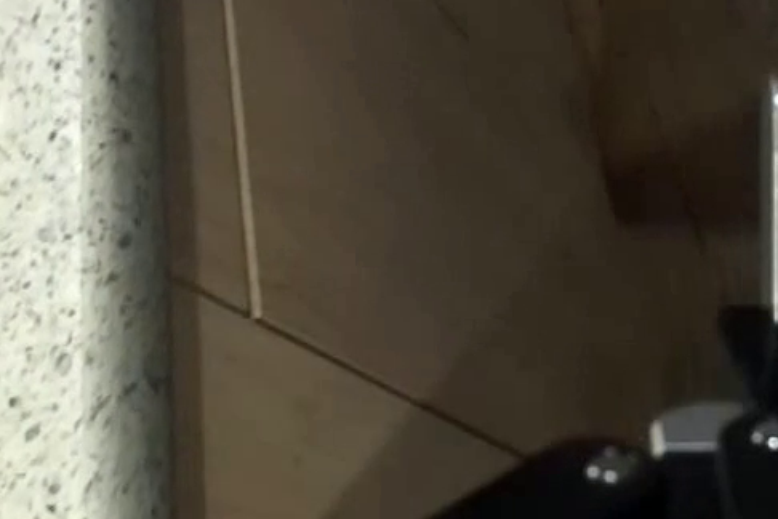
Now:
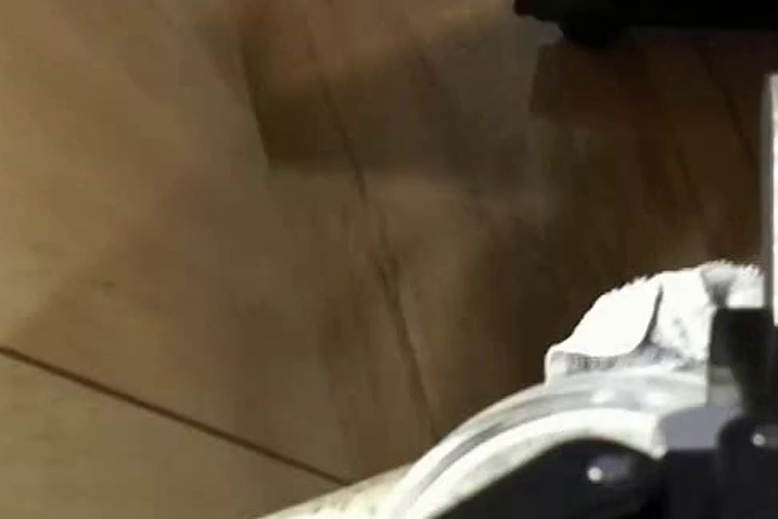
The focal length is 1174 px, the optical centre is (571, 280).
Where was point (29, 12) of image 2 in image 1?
[431, 87]
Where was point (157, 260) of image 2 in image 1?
[535, 318]
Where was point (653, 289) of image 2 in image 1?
out of view
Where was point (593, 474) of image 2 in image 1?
on the gripper
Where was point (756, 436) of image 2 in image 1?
on the gripper
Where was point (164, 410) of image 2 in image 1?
hidden
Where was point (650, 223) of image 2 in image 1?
out of view
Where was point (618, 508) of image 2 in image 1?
on the gripper
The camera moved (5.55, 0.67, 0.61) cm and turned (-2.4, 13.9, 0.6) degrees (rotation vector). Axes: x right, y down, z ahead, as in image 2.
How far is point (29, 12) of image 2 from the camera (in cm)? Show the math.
Same point in image 1: (431, 87)
Lens distortion: small
Corrected for the turn = (431, 87) rotated by (2.4, -13.9, -0.6) degrees = (122, 25)
Disparity in x = 122 - 29 = 93 px
Pixels from centre = 122 - 571 = -449 px
Depth = (focal length · move right - pixels from centre · move ahead) / disparity = (1174 · 5.55 - (-449) · 0.61) / 93 = (6515.7 - (-273.89)) / 93 = 6789.59 / 93 = 73.0 cm
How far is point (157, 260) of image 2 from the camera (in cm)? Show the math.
Same point in image 1: (535, 318)
Lens distortion: small
Corrected for the turn = (535, 318) rotated by (2.4, -13.9, -0.6) degrees = (242, 271)
Disparity in x = 242 - 157 = 85 px
Pixels from centre = 242 - 571 = -329 px
Depth = (focal length · move right - pixels from centre · move ahead) / disparity = (1174 · 5.55 - (-329) · 0.61) / 85 = (6515.7 - (-200.69)) / 85 = 6716.39 / 85 = 79.0 cm
